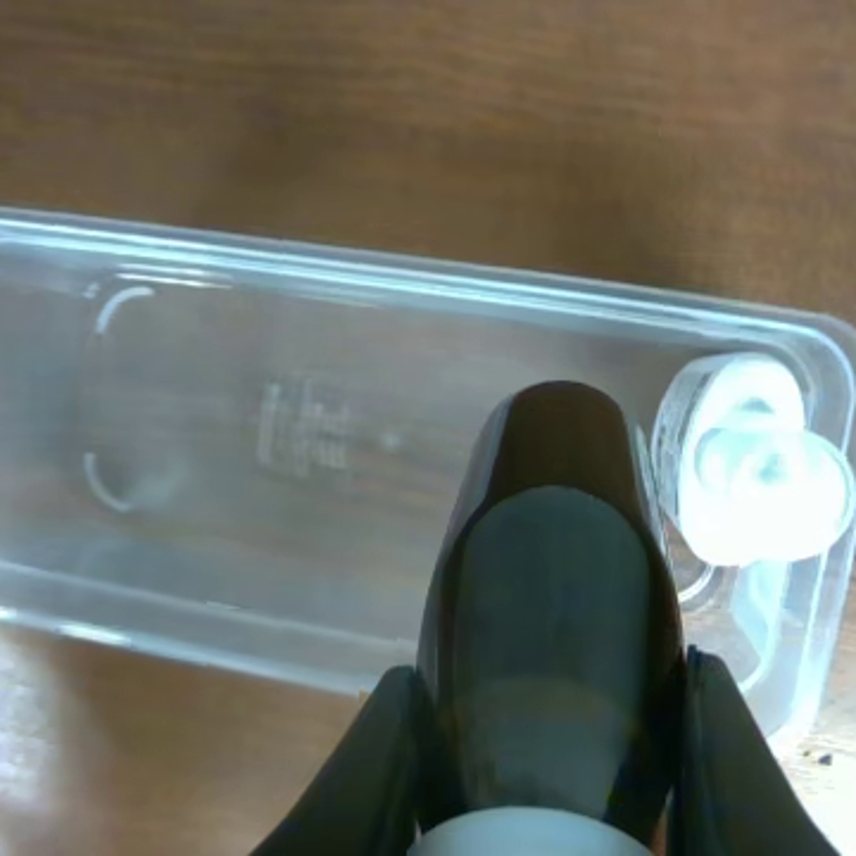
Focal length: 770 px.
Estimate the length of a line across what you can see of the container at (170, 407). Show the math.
True size ≈ 13.7 cm
Opposite edges: (322, 686), (377, 252)
Size in the image = sqrt((377 - 322)^2 + (686 - 252)^2) = 437 px
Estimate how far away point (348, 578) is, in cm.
34.2
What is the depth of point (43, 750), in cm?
37.0
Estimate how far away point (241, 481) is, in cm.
34.5
